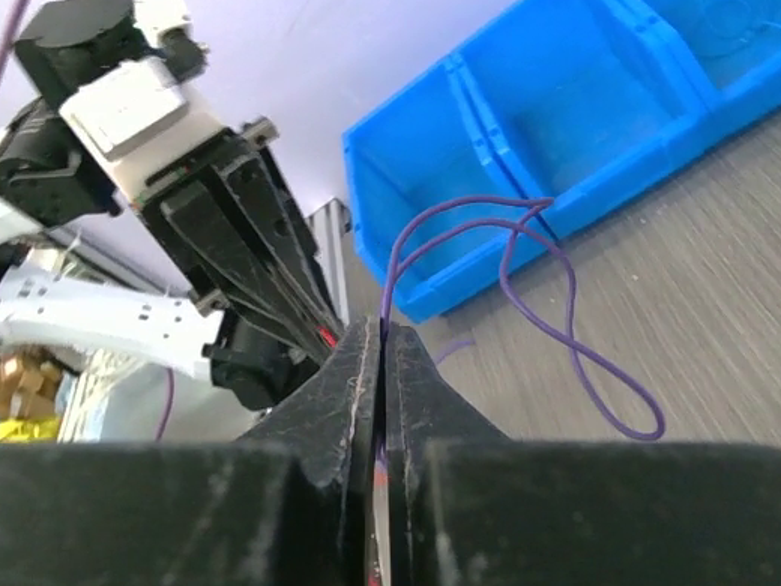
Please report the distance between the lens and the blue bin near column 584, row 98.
26.9 in
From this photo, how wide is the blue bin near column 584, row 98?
6.4 in
